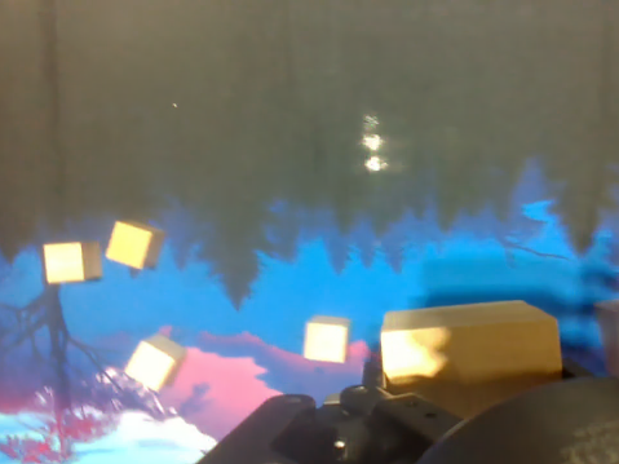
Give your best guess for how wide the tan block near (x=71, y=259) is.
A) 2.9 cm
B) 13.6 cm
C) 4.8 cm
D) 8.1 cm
A)
